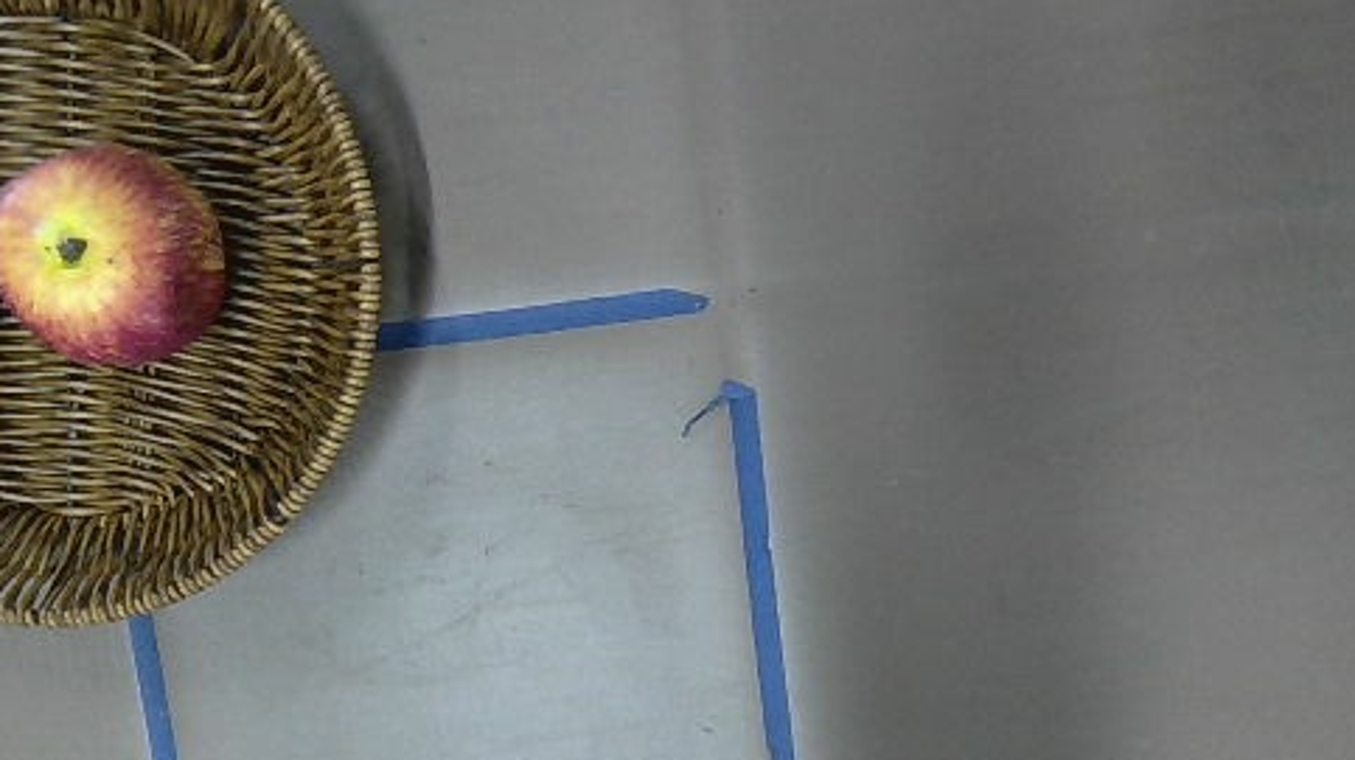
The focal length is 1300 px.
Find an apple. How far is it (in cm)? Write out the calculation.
Location: (99, 239)
Endpoints: (106, 144), (106, 363)
Span in the image = 363 - 144 = 219 px
Real span ≈ 7.0 cm
Depth = focal length × real span / span in the image = 1300 × 7.0 / 219 = 41.6 cm
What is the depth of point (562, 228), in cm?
46.1
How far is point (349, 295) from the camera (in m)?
0.444
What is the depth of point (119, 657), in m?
0.492
